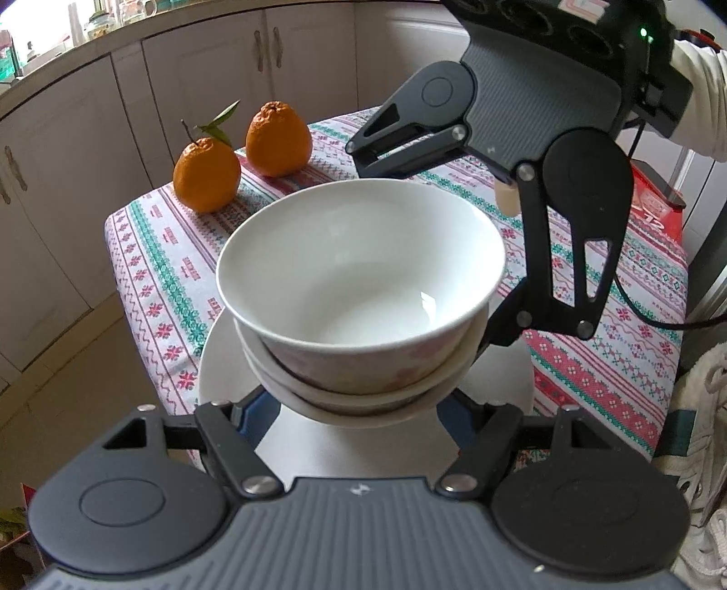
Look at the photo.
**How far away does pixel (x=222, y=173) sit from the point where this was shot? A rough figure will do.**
0.31 meters

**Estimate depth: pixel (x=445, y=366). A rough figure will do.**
0.11 meters

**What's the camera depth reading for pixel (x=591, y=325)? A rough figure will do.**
0.11 meters

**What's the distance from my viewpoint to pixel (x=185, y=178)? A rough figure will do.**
0.29 meters

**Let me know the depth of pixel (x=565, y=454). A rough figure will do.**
0.06 meters

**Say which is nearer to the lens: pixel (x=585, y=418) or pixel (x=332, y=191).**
Pixel (x=585, y=418)

